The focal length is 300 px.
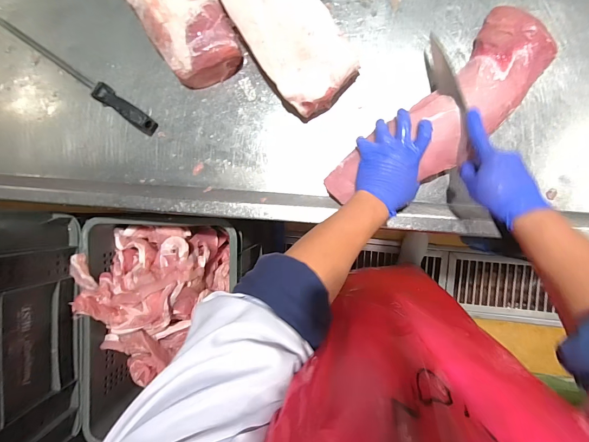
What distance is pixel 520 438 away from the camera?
8.20 inches

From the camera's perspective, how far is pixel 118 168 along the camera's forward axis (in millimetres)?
591

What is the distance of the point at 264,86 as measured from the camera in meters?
0.56

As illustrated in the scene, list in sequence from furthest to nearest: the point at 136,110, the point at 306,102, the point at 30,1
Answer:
the point at 30,1 > the point at 136,110 > the point at 306,102

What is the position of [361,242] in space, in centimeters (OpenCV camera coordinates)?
(8.9, 2.8, 40.5)

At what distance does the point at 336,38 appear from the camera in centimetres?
49.2

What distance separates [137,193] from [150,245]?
0.21m

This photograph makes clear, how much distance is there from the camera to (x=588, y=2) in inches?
19.46

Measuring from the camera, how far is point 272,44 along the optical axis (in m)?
0.50

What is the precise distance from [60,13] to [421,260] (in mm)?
1382

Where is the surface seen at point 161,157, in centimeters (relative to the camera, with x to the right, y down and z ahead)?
(-25.6, -12.2, 58.5)

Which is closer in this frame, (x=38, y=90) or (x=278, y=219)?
(x=278, y=219)

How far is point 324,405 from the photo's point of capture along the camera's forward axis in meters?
0.23

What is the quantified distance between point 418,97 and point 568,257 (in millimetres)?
331

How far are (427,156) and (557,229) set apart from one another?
0.643ft

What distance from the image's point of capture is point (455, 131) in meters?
0.47

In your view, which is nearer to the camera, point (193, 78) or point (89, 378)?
point (193, 78)

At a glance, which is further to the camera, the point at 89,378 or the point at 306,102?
the point at 89,378

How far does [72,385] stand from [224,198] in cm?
55.2

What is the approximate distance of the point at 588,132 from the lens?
1.665 ft

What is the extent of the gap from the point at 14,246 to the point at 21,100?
0.30 metres

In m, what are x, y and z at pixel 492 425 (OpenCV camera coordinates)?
(0.141, 0.145, 0.217)

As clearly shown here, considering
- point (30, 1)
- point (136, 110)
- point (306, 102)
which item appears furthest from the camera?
point (30, 1)
